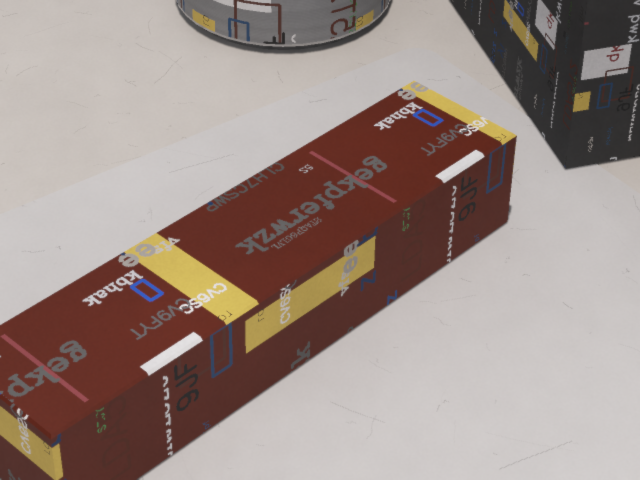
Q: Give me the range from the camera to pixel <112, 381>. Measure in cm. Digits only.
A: 43.1
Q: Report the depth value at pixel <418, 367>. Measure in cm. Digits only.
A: 48.9
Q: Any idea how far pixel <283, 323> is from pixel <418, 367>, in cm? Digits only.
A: 4.6
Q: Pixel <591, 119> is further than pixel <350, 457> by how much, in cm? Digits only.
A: 9.3
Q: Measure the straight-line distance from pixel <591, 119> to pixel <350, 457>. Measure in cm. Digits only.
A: 16.0
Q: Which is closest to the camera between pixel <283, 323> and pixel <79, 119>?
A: pixel <283, 323>
